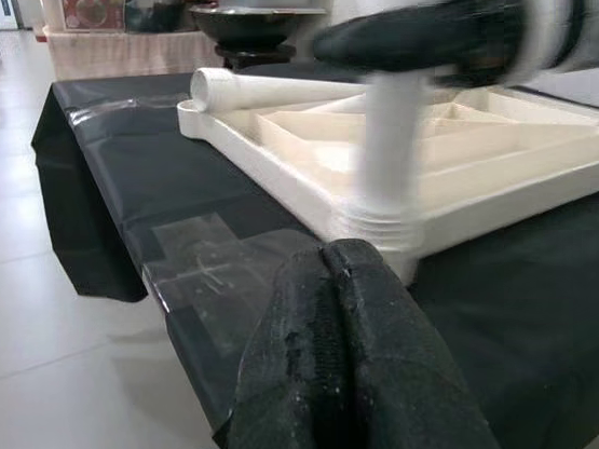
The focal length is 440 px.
The actual distance between the spot at pixel (42, 133) and the spot at pixel (598, 164) is close to 33.8in.
The actual distance between the spot at pixel (501, 44) and the spot at pixel (543, 291) is close to 6.8in.
The actual distance between the spot at pixel (549, 93) and the spot at pixel (389, 5) is close to 31.1in.
Seen from the camera, the spot at pixel (598, 164) lies at a depth of 15.6in.
